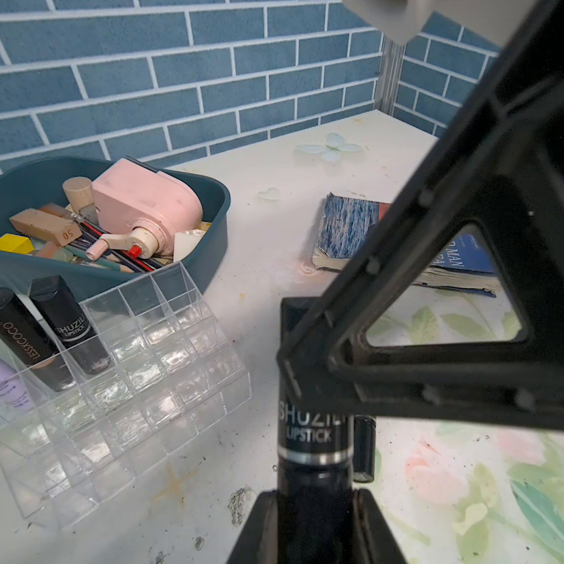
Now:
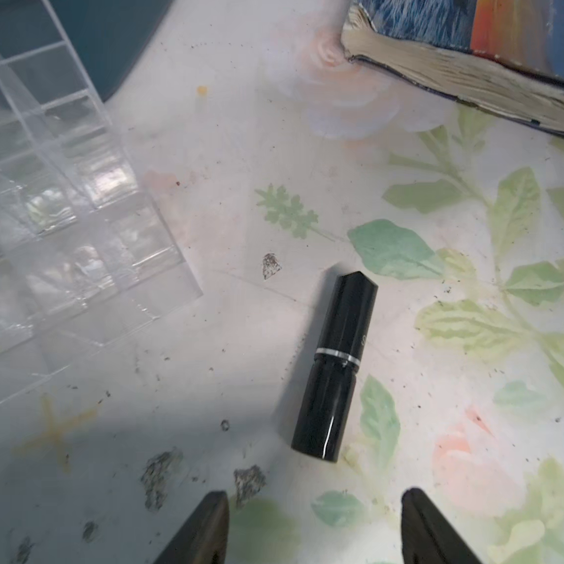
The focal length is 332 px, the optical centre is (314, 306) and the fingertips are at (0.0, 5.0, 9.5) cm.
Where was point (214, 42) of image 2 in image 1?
[246, 272]
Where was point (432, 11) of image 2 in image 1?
[356, 243]
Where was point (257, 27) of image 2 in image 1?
[267, 262]
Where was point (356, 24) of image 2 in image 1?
[319, 255]
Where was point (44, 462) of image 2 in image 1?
[169, 504]
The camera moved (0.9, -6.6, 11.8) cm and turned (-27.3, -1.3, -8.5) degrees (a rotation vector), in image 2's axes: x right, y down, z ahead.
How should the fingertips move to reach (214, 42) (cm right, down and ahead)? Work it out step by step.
Match in image 1: (246, 272)
Lens distortion: small
With the camera's turn undone = (246, 272) rotated by (27.3, 1.3, 8.5) degrees = (262, 78)
Shift in x = 262 − 214 = 48 px
Pixels from centre = 262 − 314 = -52 px
Depth = (focal length × move right − pixels from centre × move ahead) / shift = (332 × 0.9 − (-52) × 11.8) / 48 = (298.8 − (-613.6)) / 48 = 912.4 / 48 = 19.0 cm
Right of the camera ≈ -5.7 cm
Down from the camera ≈ -14.2 cm
Offset = (right, down, depth) − fingertips = (-5.7, -14.2, 19.0) − (0.0, 5.0, 9.5) = (-5.7, -19.2, 9.5) cm
Between the fingers? no
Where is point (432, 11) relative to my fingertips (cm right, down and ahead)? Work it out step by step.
Match in image 1: (356, 243)
Lens distortion: small, but non-square pixels can throw off triangulation
Depth ≈ 18.8 cm
Right of the camera ≈ 6.7 cm
Down from the camera ≈ -15.7 cm
Offset = (right, down, depth) − fingertips = (6.7, -15.7, 18.8) − (0.0, 5.0, 9.5) = (6.7, -20.7, 9.3) cm
Between the fingers? no
